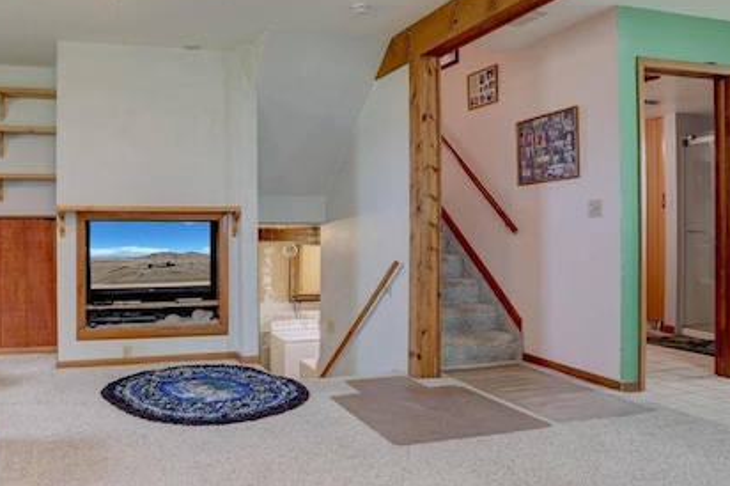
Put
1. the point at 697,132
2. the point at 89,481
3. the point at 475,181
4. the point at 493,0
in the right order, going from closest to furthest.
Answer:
the point at 89,481, the point at 493,0, the point at 475,181, the point at 697,132

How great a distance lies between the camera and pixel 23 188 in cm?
515

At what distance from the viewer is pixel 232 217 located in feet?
16.7

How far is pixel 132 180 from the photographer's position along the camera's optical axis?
15.8 ft

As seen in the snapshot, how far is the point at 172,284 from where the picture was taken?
16.7 ft

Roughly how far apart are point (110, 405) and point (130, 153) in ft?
6.92

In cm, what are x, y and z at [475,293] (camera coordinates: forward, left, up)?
(566, -98, -45)

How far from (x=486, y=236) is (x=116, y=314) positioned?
11.0 feet

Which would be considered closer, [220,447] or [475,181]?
[220,447]

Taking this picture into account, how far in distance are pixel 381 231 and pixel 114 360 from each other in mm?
2464

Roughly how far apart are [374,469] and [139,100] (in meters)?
3.51

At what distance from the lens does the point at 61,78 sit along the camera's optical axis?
454 centimetres

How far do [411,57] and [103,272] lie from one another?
3.02 meters

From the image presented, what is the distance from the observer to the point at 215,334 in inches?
201

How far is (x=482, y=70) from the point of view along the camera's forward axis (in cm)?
565

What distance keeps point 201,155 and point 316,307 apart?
4797mm

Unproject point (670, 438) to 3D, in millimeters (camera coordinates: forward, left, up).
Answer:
(3393, -1552, -1000)

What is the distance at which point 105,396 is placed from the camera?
3846 millimetres

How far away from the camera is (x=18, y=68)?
5089 mm

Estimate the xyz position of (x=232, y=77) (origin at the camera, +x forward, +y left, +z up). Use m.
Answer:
(5.05, 1.13, 1.42)

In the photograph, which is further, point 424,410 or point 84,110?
point 84,110

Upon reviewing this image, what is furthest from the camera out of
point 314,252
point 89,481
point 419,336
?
point 314,252

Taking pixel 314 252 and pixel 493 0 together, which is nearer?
pixel 493 0
